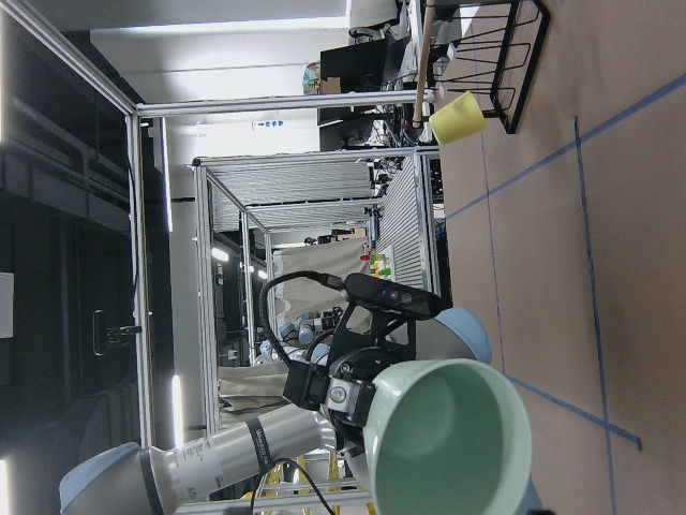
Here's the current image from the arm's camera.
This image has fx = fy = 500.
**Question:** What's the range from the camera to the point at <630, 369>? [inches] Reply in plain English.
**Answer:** From the viewpoint of this photo, the point at <630, 369> is 24.4 inches away.

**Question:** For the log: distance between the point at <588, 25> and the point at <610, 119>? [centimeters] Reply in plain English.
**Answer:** Measured point to point, the point at <588, 25> and the point at <610, 119> are 13.7 centimeters apart.

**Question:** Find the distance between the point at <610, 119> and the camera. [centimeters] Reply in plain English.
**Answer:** Measured from the camera, the point at <610, 119> is 62.3 centimeters away.

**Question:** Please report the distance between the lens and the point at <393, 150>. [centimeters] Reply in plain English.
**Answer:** The point at <393, 150> appears at a camera distance of 216.2 centimeters.

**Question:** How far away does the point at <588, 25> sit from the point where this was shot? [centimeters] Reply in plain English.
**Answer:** From the viewpoint of this photo, the point at <588, 25> is 65.3 centimeters away.

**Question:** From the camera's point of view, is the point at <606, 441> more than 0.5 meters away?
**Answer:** Yes.

